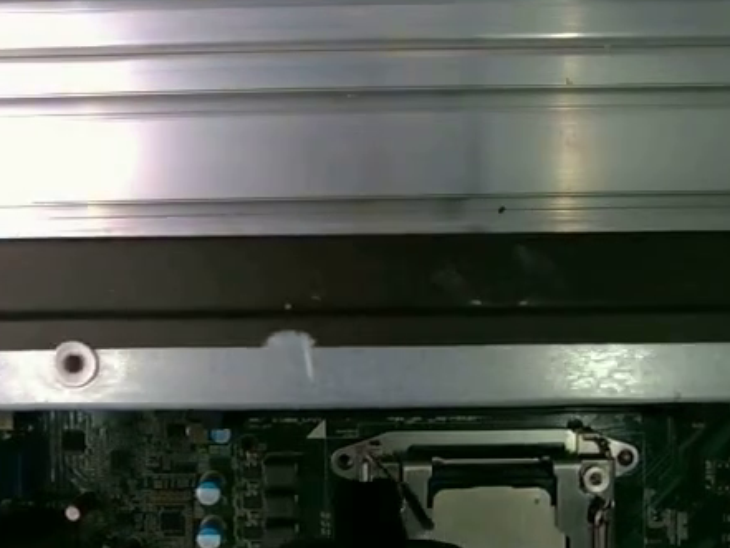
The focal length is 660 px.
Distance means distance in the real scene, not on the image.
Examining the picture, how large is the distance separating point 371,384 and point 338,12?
190 mm

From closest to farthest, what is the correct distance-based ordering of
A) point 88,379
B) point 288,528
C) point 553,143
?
1. point 88,379
2. point 288,528
3. point 553,143

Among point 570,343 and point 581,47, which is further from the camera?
point 581,47

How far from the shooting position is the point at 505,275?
7.0 cm

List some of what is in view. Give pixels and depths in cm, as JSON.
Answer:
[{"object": "bracket", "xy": [513, 519], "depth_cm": 22.1}]

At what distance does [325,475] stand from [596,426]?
9.4cm

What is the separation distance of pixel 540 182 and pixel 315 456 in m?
0.13

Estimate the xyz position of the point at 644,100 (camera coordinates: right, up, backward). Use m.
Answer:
(0.102, 0.063, -0.242)

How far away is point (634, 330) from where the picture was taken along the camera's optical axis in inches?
2.84

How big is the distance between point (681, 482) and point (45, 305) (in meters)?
0.23

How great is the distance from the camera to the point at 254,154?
235 mm

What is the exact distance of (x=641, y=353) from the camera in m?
0.07

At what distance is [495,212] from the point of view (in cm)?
24.3

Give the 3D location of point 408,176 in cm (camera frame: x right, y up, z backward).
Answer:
(1.5, 3.6, -23.9)

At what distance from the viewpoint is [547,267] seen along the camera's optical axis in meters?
0.07

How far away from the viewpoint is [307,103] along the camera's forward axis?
0.23 metres

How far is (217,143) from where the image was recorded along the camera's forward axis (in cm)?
23.3

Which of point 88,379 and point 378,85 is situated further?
point 378,85
